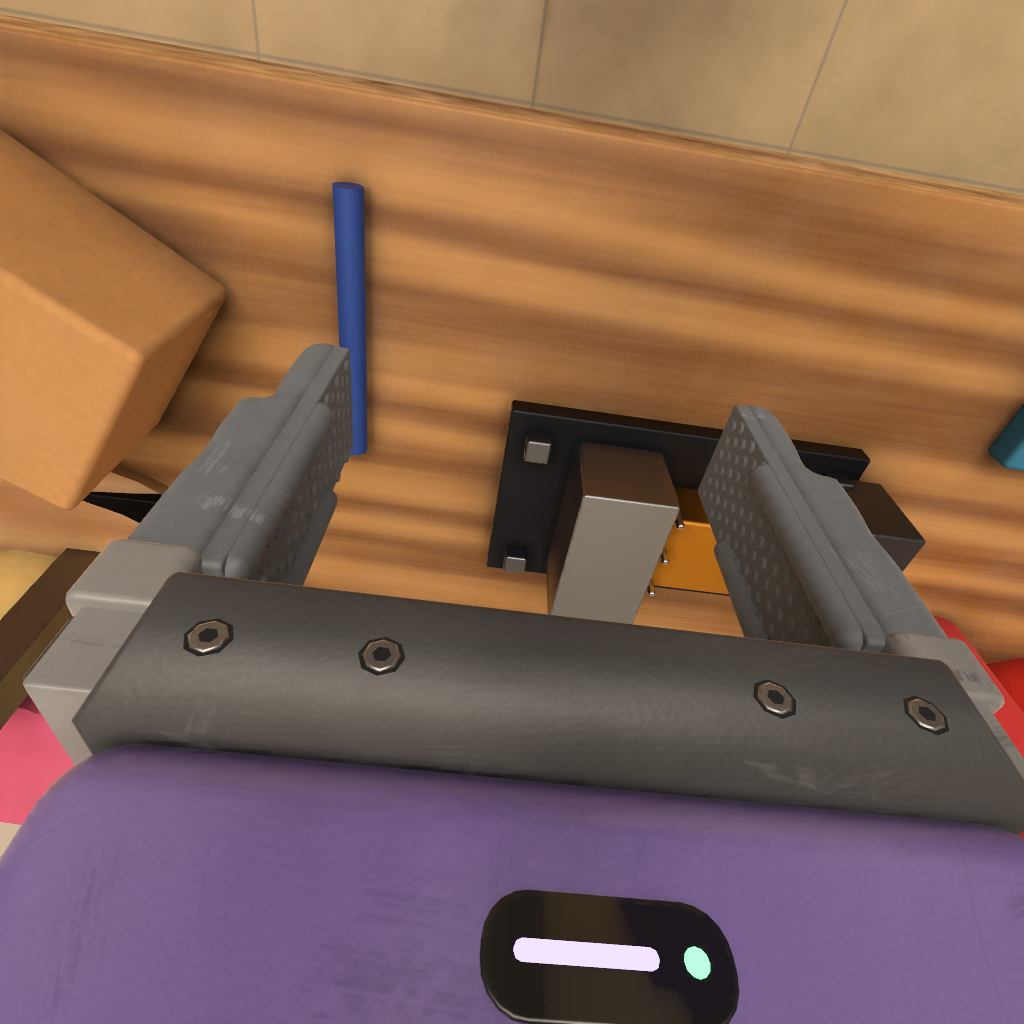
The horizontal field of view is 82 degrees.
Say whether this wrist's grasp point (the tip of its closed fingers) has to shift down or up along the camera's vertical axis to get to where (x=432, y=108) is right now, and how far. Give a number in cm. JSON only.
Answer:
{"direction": "up", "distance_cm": 17.2}

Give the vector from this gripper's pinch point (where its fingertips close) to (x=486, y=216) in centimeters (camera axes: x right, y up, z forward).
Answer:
(-2.0, 13.5, 16.0)

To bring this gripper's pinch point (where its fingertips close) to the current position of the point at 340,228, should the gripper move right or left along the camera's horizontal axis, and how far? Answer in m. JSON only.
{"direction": "left", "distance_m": 0.096}

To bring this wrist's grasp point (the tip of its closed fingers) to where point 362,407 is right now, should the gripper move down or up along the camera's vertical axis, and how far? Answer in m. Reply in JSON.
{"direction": "up", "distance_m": 0.044}

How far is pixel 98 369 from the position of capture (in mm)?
264

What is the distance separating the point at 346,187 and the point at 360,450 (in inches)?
6.16

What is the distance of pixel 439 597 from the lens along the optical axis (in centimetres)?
49.8

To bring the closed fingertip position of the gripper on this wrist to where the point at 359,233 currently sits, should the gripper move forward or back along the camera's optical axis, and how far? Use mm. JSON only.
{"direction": "forward", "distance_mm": 155}

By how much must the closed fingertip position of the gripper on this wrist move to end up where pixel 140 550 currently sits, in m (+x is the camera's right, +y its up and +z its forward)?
(-0.057, -0.028, -0.073)

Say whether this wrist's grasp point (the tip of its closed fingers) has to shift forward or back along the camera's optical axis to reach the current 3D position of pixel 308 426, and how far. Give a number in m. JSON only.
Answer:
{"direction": "back", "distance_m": 0.040}

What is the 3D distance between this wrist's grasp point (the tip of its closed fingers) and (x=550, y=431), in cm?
22.7

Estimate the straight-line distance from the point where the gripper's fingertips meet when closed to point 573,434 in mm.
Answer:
229

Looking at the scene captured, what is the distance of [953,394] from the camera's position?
0.369 meters

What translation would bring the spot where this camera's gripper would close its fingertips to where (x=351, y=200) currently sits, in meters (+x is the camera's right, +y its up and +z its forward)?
(-0.088, 0.134, 0.143)

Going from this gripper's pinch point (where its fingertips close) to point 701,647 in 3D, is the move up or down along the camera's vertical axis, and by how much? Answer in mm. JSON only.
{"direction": "down", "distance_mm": 39}

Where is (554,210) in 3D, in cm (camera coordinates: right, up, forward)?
(2.2, 16.0, 30.9)

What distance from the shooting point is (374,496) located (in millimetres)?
432

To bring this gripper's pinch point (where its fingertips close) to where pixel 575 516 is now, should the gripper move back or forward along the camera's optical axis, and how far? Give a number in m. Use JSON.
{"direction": "forward", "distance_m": 0.197}
